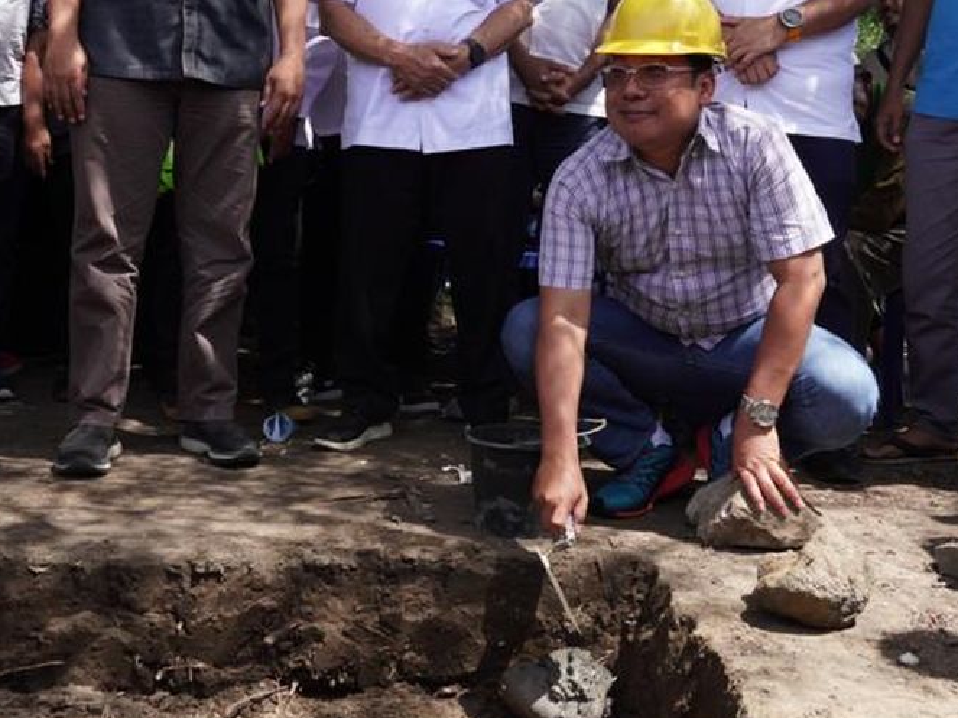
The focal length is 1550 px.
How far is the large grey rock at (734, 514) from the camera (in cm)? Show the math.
Opposite edges: (691, 496), (808, 541)
Actual size ≈ 32.2 cm
Size in the image = sqrt((808 - 691)^2 + (541 - 496)^2) = 125 px
Depth = focal length * actual size / size in the image = 1550 * 32.2 / 125 = 399.3 cm
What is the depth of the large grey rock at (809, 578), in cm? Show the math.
Opposite edges: (748, 594), (870, 594)
Actual size ≈ 28.0 cm
Size in the image = 870 - 748 = 122 px
Depth = focal length * actual size / size in the image = 1550 * 28.0 / 122 = 355.7 cm
